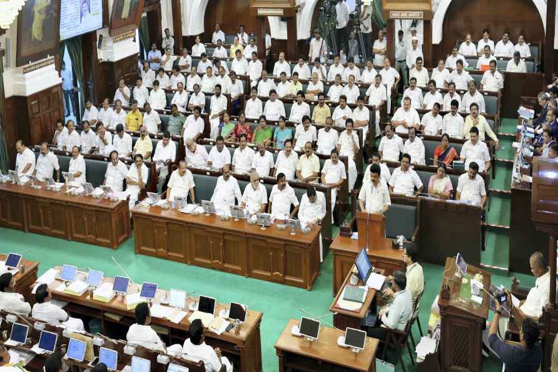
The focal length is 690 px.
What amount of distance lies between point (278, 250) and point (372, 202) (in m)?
1.41

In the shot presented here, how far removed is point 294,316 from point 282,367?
167cm

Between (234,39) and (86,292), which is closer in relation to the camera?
(86,292)

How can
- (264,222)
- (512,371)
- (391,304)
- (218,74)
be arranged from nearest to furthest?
(512,371)
(391,304)
(264,222)
(218,74)

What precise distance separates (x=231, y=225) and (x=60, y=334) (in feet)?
9.78

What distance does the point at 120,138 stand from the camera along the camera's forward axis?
12.1 meters

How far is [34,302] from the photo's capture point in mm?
8219

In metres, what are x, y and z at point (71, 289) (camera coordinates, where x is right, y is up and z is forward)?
(-2.37, -1.17, 7.86)

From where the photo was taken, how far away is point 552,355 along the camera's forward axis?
19.2 ft

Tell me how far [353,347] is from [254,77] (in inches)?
433

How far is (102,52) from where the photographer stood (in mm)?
15461

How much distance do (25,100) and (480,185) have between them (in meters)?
8.02

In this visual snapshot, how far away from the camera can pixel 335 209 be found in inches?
414

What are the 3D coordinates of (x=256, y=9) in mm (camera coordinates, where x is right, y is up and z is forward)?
(-529, 4092, 15961)

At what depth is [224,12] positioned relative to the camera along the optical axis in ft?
66.1

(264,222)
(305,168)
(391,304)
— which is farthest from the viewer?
(305,168)

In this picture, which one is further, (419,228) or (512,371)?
(419,228)

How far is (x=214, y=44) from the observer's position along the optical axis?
755 inches

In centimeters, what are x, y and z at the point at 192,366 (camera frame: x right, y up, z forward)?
(-77, -161, 617)

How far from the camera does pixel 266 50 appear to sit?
1803 cm

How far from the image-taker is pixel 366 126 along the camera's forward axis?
1248 centimetres

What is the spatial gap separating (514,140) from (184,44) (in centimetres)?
990

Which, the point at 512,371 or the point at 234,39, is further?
the point at 234,39
